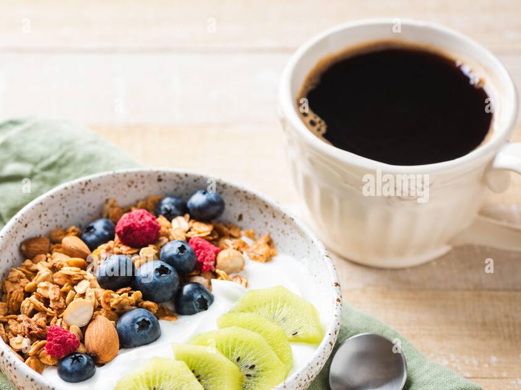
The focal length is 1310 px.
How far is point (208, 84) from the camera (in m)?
0.74
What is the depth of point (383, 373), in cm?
57.5
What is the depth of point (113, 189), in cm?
60.5
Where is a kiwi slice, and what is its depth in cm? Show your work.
Position in the image: (247, 357)
Opposite edges: (207, 331), (280, 382)
Span in the image = sqrt((280 - 207)^2 + (382 - 331)^2) = 89 px
Real span ≈ 3.6 cm
Distance from the camera = focal length * real span / span in the image = 1310 * 3.6 / 89 = 53.0 cm
